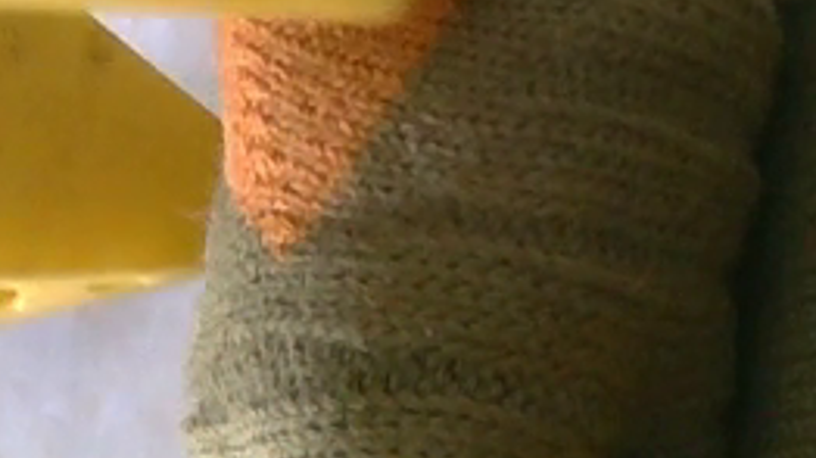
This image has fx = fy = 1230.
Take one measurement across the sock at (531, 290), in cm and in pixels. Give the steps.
Physical span ≈ 3.8 cm
Opposite edges: (210, 249), (728, 316)
Span in pixels = √((728 − 210)² + (316 − 249)²) = 522 px
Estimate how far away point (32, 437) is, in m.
0.19
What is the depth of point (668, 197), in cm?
8.2
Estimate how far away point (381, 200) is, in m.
0.08
